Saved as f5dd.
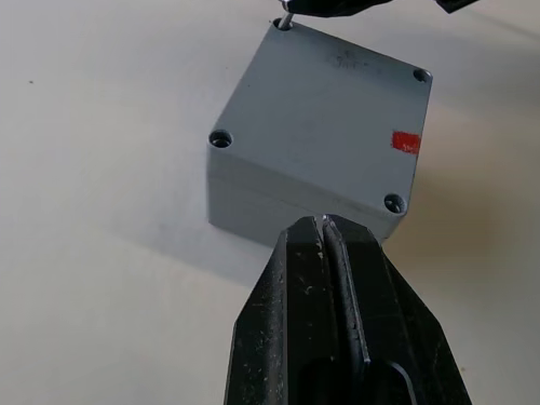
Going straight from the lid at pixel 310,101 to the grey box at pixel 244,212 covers 0.048 metres.
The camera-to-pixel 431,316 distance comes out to 0.067 metres.
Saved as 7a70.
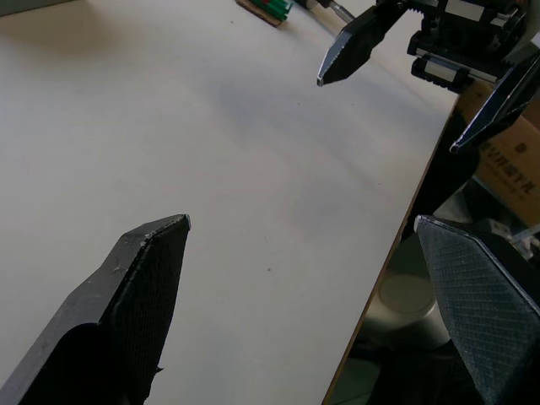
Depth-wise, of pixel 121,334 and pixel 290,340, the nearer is pixel 121,334.
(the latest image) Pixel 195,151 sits 0.181 metres from the camera.
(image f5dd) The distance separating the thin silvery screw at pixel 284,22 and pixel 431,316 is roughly 0.138 metres.
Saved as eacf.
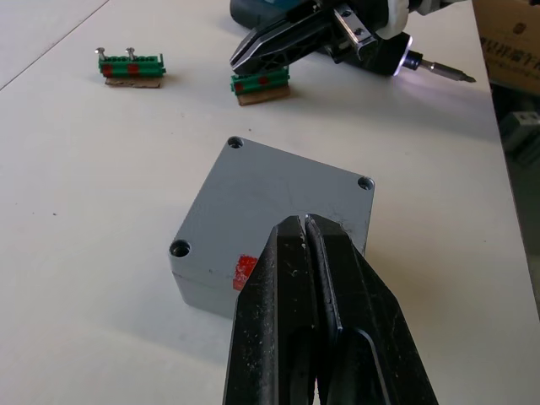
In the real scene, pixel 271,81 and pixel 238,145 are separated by 0.113 metres, point to point.
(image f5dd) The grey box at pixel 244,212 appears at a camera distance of 0.165 metres.
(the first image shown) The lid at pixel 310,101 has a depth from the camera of 0.155 metres.
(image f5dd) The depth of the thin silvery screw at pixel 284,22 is 0.169 metres.
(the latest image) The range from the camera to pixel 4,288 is 0.161 metres.
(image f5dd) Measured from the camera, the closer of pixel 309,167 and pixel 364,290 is pixel 364,290.
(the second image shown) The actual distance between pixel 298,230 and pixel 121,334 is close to 0.132 metres.
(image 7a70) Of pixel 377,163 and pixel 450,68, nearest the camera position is pixel 450,68.
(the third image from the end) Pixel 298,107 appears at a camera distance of 0.153 metres.
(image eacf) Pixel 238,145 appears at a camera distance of 0.166 metres.
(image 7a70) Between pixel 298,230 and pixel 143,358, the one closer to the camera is pixel 143,358.
